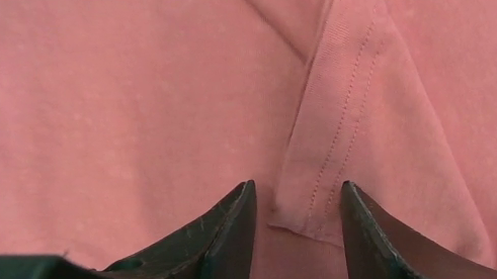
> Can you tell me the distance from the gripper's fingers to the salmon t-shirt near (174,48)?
7.6 centimeters
